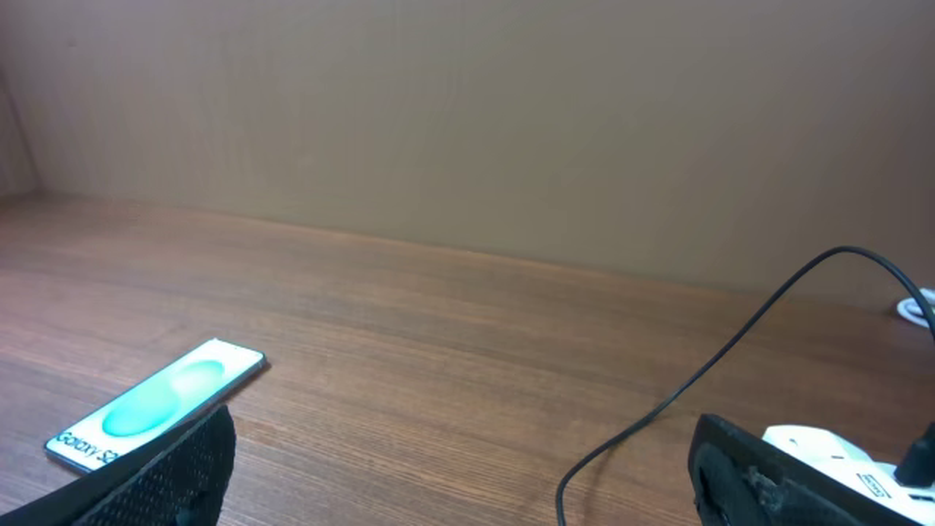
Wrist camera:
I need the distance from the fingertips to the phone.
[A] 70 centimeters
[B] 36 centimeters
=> [B] 36 centimeters
